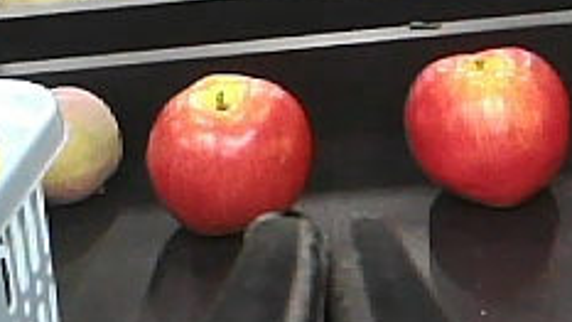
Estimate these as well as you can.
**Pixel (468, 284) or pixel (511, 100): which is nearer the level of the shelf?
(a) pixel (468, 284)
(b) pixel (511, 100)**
(a)

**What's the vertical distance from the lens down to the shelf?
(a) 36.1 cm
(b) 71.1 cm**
(a)

